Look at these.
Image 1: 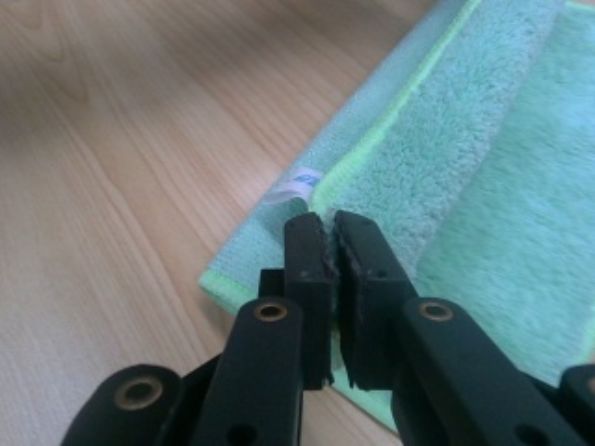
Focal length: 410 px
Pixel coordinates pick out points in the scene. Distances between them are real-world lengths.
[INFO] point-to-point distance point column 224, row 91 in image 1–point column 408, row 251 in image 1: 133 mm
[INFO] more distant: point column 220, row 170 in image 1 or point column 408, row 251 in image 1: Point column 220, row 170 in image 1
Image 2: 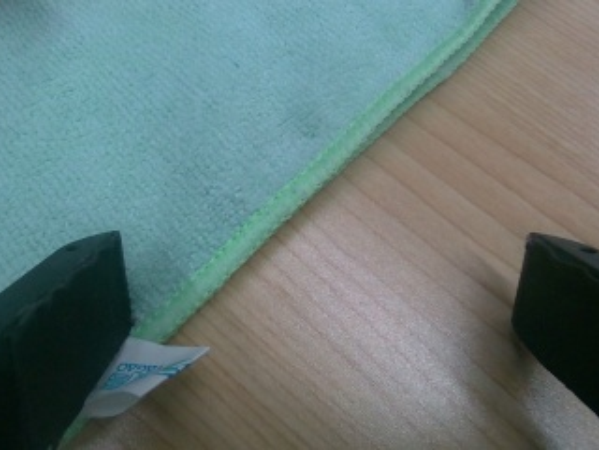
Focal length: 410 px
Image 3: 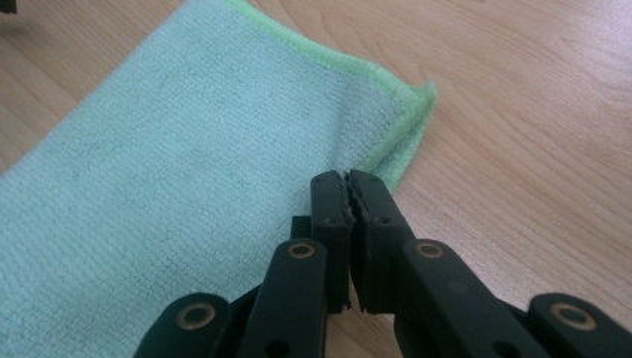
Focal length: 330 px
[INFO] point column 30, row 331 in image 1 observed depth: 158 mm
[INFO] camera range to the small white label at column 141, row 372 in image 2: 78 mm
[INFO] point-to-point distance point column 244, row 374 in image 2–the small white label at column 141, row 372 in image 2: 25 mm
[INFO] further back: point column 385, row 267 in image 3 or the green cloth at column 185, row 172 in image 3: The green cloth at column 185, row 172 in image 3
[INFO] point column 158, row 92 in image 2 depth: 104 mm
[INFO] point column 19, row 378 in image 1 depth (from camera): 150 mm
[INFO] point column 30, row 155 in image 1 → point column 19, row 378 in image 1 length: 109 mm
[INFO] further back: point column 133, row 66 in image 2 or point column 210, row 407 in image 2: Point column 133, row 66 in image 2
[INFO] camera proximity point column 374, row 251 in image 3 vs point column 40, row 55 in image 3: Point column 374, row 251 in image 3
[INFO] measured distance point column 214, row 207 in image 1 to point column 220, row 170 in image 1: 20 mm
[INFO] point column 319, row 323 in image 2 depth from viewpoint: 99 mm
